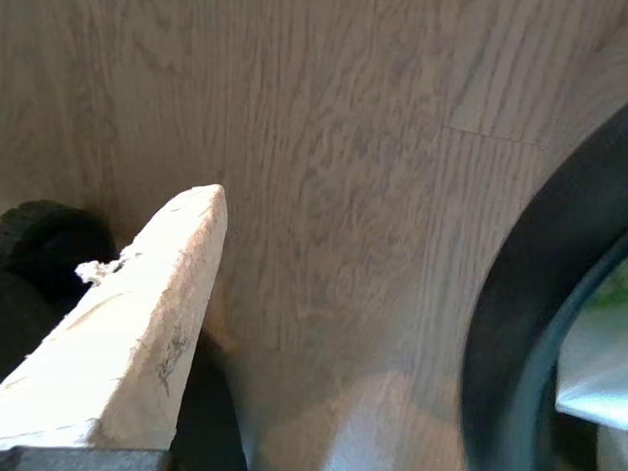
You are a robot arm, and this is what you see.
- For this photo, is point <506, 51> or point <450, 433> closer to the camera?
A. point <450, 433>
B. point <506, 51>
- B
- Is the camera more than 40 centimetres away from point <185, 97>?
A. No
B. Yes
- B
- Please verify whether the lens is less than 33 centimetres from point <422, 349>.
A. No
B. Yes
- A
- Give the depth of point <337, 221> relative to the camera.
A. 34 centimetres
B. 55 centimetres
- B
